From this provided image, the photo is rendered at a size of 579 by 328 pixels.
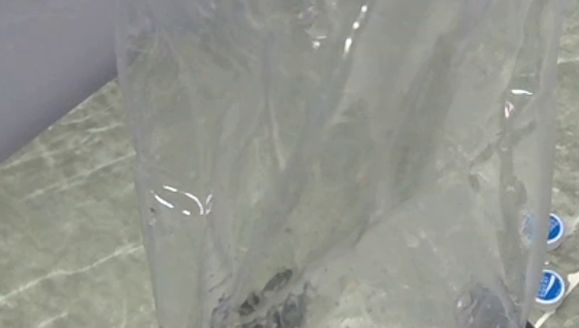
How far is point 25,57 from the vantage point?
693mm

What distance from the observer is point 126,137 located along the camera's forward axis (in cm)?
68.3

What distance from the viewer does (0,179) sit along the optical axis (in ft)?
2.28

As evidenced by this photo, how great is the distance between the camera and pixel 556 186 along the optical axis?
525mm

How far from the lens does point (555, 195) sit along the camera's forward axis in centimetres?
52.0

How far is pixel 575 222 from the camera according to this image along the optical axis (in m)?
0.50

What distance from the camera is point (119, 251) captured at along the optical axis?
23.95 inches

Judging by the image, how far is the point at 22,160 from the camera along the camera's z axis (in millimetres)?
701

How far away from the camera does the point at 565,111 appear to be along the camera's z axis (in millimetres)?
562
